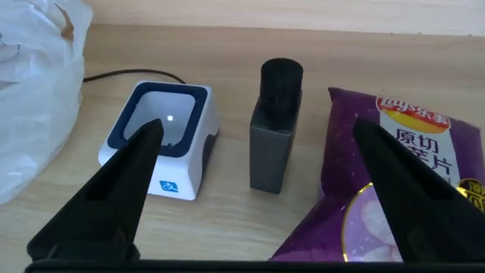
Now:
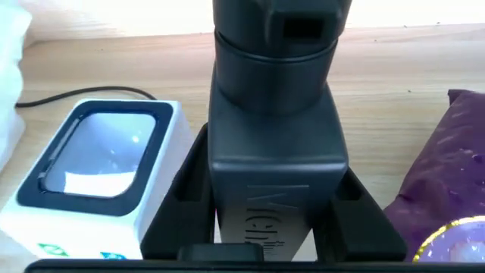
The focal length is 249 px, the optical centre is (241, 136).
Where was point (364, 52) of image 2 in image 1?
[354, 54]
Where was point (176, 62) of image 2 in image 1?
[199, 52]
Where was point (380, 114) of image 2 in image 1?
hidden
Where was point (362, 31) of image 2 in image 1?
[356, 35]
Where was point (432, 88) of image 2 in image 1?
[403, 88]
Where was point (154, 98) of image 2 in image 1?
[183, 81]
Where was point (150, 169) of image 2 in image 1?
[193, 131]
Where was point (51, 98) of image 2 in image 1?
[99, 76]
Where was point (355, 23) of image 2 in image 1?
[351, 28]
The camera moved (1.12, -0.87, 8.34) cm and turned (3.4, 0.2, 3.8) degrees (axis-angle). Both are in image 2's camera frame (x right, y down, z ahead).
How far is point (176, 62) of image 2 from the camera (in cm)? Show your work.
Match in image 1: (199, 52)
Lens distortion: small
Without the rotation = (199, 52) rotated by (-3.4, -0.2, -3.8) degrees = (194, 71)
Disparity in x = 194 - 176 = 18 px
Pixels from centre = 194 - 241 = -47 px
Depth = (focal length * move right - pixels from centre * move ahead) / disparity = (249 * 1.12 - (-47) * 8.34) / 18 = (278.88 - (-391.98)) / 18 = 670.86 / 18 = 37.3 cm
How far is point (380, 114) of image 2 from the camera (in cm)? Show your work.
Match in image 1: hidden, so can't triangulate
Depth by eye: about 27.1 cm
